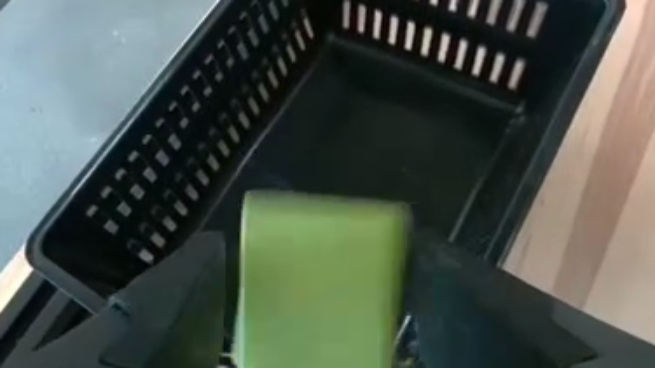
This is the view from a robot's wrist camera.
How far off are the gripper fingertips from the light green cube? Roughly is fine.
Roughly 1 centimetre.

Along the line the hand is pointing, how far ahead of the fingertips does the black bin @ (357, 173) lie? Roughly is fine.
Roughly 10 centimetres.

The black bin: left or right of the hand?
Right.

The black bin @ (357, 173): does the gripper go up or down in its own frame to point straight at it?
You'd move down.

